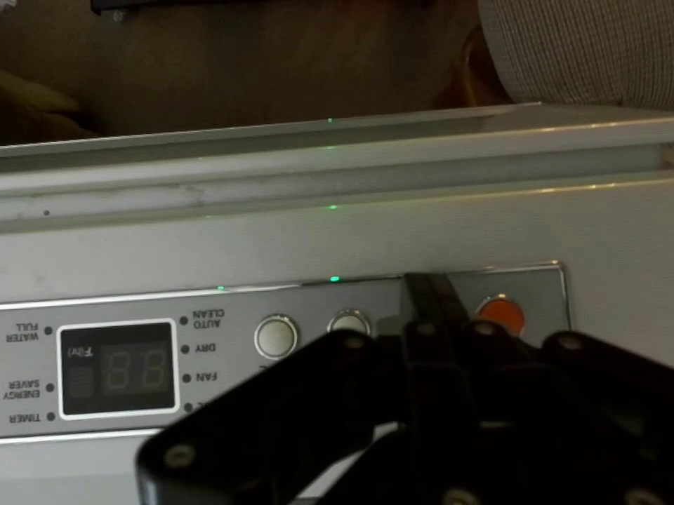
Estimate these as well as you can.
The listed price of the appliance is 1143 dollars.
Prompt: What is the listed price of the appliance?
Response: 1143 dollars

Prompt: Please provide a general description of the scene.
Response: A black gripper extends over the control panel of a pale appliance, close to an orange button. The panel also carries a digital display, printed labels and round pale buttons. Beyond the appliance, a dim brownish floor and part of a ribbed beige surface are visible.

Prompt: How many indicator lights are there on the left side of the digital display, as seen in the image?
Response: Three indicator lights

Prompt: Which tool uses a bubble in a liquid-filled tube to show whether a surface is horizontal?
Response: A spirit level

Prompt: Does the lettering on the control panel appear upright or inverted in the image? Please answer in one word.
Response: Inverted

Prompt: Tell me the distance from the camera to the dark display at [117, 367]. [inches] Just the number.
Response: 7.1

